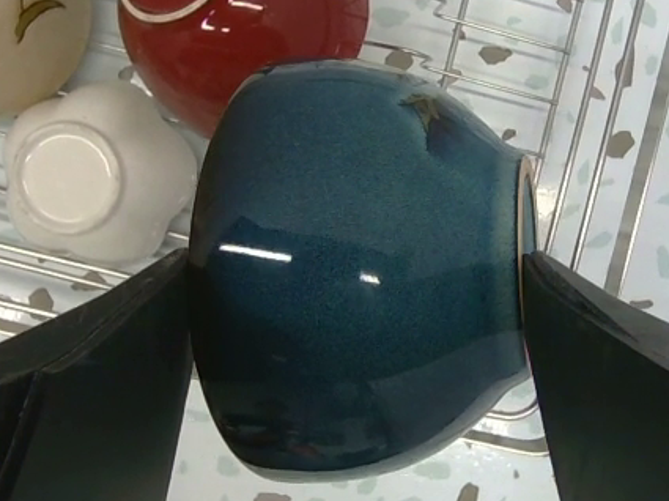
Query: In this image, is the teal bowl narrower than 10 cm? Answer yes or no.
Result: Yes.
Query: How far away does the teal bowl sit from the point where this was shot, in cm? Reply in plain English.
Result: Along the camera's viewing axis, the teal bowl is 12.2 cm out.
